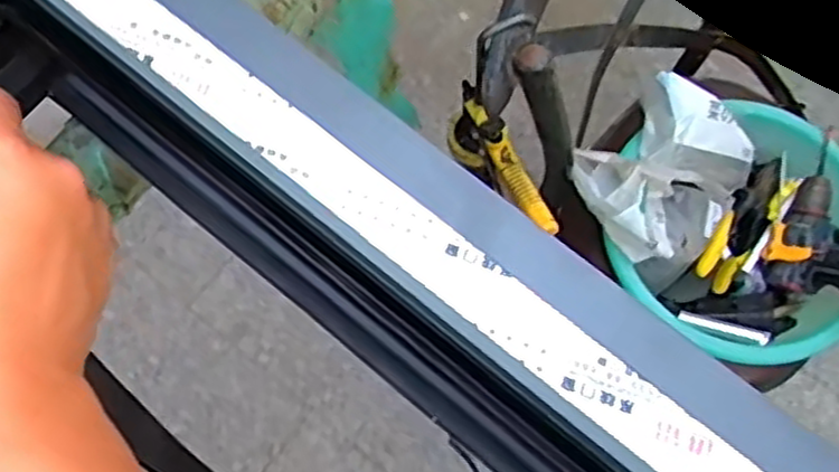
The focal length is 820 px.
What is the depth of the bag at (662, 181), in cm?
96.9
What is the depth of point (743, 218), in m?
1.01
